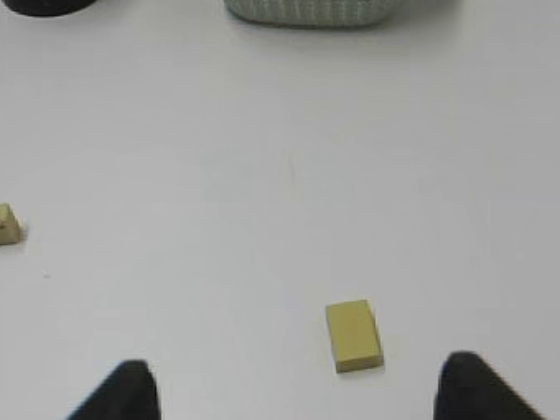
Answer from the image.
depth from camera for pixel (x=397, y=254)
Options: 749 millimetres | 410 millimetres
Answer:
410 millimetres
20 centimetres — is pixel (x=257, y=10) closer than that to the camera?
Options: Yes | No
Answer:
No
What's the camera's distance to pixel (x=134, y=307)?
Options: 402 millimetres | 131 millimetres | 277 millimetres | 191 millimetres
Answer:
402 millimetres
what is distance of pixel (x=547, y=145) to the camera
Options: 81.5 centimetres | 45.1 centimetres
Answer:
45.1 centimetres
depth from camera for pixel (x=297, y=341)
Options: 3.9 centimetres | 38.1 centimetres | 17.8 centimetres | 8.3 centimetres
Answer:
38.1 centimetres
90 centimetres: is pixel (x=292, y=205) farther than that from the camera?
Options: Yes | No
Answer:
No
